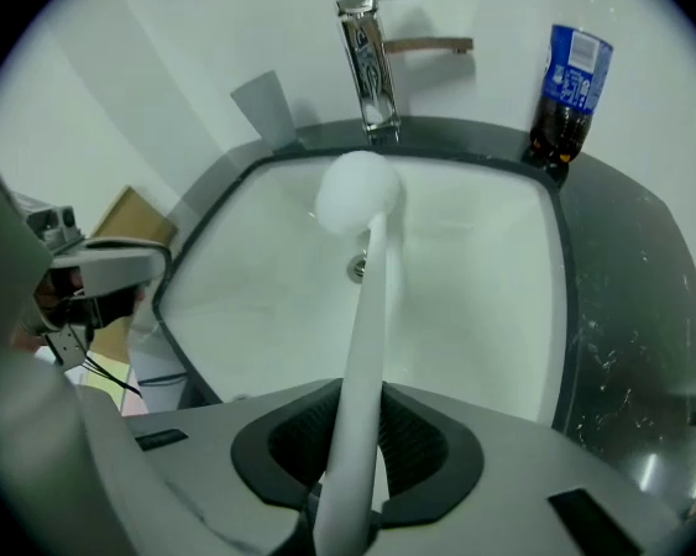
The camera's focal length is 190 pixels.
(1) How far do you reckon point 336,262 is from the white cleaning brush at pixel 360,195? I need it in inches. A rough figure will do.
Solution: Estimated: 6in.
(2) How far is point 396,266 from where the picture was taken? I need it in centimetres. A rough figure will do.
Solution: About 27cm from the camera.
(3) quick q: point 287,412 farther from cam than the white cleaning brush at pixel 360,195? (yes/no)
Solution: No
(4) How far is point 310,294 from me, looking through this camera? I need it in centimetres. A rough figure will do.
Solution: It's about 30cm away.
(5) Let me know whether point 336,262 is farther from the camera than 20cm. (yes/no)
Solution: Yes
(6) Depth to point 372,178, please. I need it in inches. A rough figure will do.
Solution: 7in from the camera.
